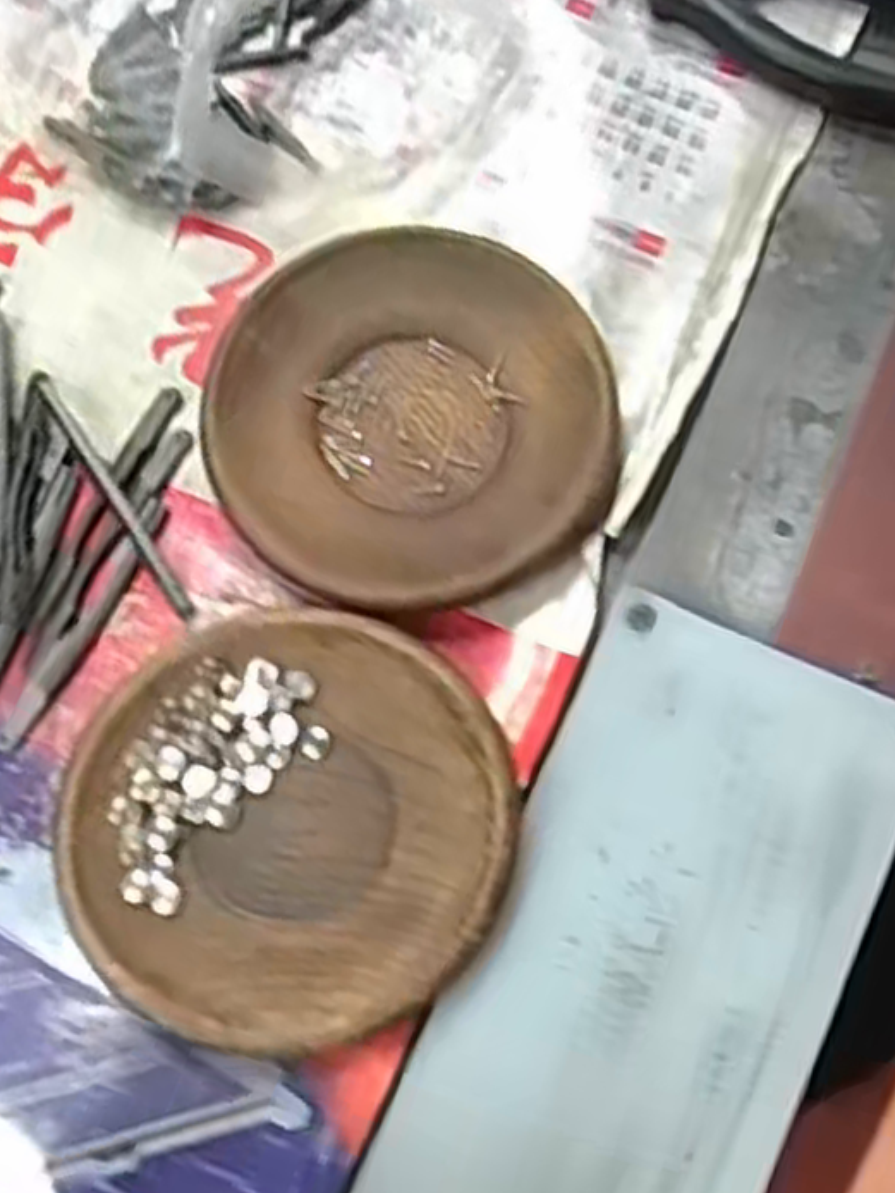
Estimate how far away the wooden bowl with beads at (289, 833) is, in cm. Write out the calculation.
Edge pixels: (53, 833), (519, 833)
True span ≈ 12.2 cm
Span in the image = 519 - 53 = 466 px
Focal length ≈ 1240 px
Depth = focal length * true span / span in the image = 1240 * 12.2 / 466 = 32.5 cm
